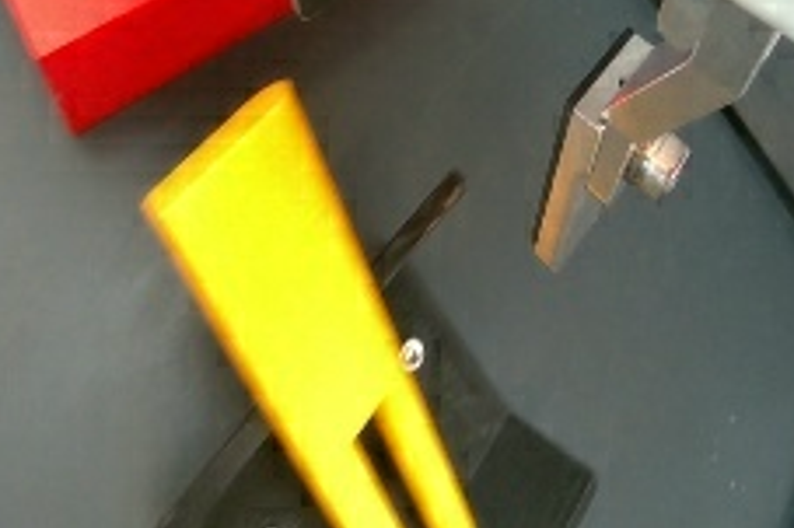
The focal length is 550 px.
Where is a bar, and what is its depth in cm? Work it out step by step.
Location: (316, 347)
Edge pixels: (255, 402), (397, 341)
Size in pixels = sqrt((397 - 255)**2 + (402 - 341)**2) = 155 px
Real size ~ 4.4 cm
Depth = focal length * real size / size in pixels = 550 * 4.4 / 155 = 15.6 cm
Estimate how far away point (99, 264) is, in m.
0.205
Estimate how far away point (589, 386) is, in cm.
25.9
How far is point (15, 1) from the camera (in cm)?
16.8
